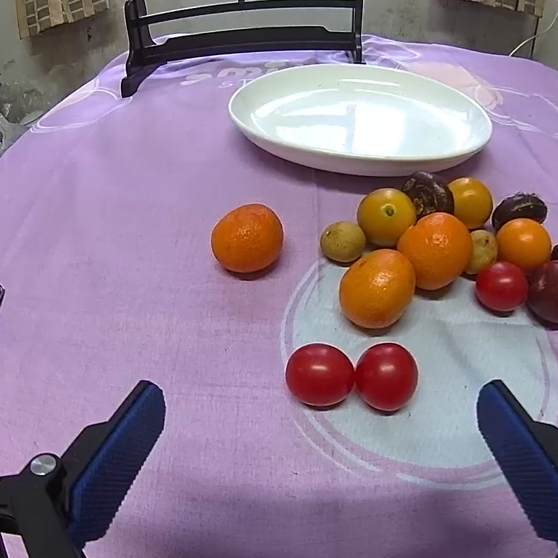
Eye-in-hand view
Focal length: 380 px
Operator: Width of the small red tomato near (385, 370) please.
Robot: approx. 29 millimeters
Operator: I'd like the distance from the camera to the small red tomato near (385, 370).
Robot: approx. 160 millimeters
